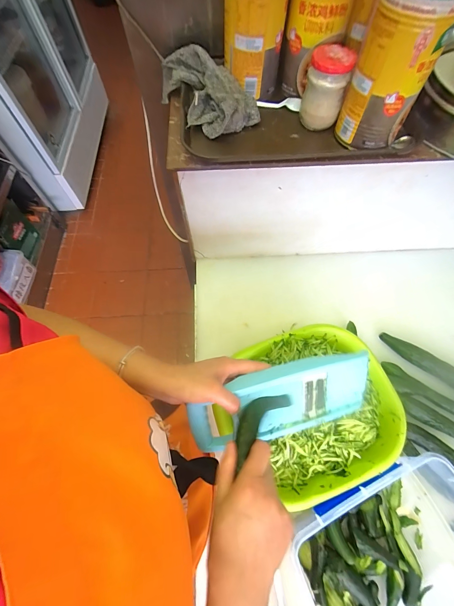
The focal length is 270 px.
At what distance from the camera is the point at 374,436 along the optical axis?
48.1 cm

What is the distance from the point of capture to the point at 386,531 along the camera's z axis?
477 mm

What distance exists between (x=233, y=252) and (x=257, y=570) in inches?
24.47

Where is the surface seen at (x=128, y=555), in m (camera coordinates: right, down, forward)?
(-0.067, 0.172, 0.186)

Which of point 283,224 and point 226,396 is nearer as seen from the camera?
point 226,396

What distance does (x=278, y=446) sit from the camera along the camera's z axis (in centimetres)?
45.7

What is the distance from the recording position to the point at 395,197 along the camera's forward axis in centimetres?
57.5

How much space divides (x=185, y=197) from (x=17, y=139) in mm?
1210

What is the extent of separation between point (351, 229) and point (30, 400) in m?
0.694

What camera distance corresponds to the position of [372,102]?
384mm

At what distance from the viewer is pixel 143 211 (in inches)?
66.89

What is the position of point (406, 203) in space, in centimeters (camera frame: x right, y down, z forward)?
(38.6, -21.4, 58.9)

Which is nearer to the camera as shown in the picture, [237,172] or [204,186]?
[237,172]

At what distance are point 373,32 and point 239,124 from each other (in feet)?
0.698

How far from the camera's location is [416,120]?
18.94 inches

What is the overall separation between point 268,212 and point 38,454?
0.577 m

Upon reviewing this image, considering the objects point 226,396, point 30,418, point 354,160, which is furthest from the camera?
point 354,160

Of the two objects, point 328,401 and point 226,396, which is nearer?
point 226,396

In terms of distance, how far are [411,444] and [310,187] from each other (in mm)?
549

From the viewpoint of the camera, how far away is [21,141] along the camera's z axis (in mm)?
1252

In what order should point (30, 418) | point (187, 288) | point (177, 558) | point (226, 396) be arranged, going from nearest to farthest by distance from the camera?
point (30, 418) < point (177, 558) < point (226, 396) < point (187, 288)

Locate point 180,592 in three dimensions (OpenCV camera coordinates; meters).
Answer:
(-0.035, 0.215, 0.204)

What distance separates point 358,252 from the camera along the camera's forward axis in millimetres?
730
